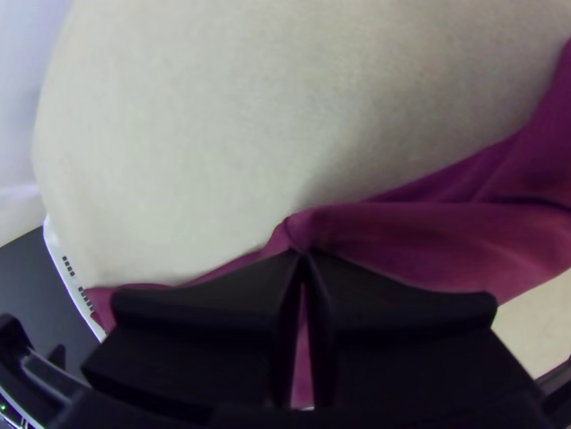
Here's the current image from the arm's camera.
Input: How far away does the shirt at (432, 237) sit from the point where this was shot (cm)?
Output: ~9.7 centimeters
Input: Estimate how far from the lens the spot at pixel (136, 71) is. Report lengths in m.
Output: ~0.147 meters
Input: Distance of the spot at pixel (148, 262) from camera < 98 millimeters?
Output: No
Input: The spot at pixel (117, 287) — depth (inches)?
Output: ~12.5 inches
